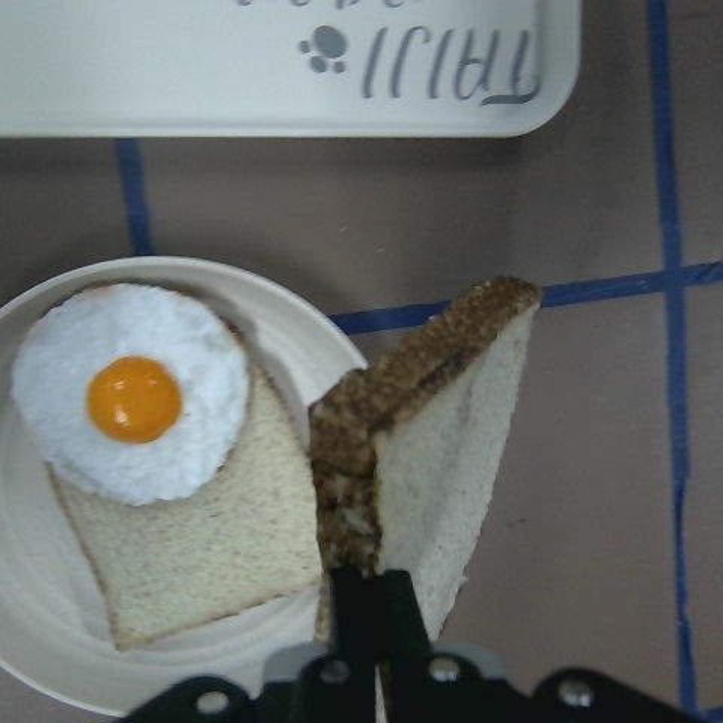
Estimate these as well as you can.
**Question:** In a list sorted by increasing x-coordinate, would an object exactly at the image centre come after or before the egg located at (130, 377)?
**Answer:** after

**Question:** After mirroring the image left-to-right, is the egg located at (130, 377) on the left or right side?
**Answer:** right

